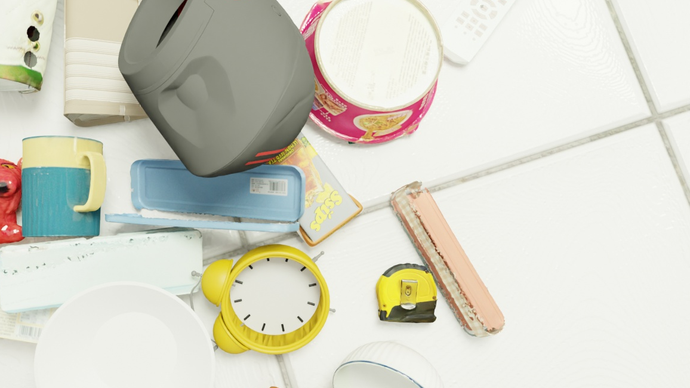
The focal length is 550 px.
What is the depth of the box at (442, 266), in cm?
61.2
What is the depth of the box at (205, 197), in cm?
57.8
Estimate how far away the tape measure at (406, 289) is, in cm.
60.1
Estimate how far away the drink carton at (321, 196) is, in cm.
61.3
